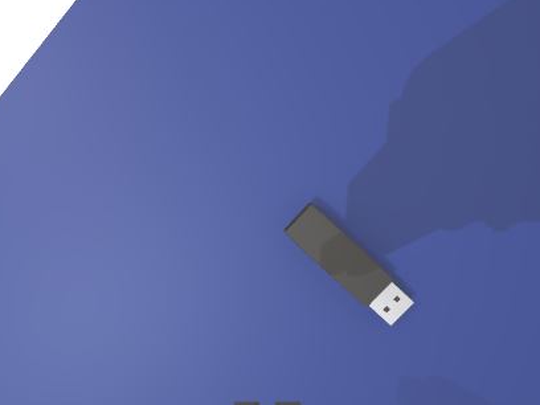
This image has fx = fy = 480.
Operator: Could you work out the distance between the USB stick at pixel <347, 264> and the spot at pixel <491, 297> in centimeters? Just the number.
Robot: 5.8
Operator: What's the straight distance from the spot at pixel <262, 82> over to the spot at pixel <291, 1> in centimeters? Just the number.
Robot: 2.9
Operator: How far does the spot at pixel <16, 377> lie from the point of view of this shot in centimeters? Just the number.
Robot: 17.7
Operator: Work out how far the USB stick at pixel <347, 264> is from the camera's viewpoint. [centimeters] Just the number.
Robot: 17.0
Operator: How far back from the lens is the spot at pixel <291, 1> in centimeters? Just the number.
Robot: 16.8
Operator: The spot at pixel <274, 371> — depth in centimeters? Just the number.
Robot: 18.0
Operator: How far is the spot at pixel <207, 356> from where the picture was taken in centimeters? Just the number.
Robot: 17.9
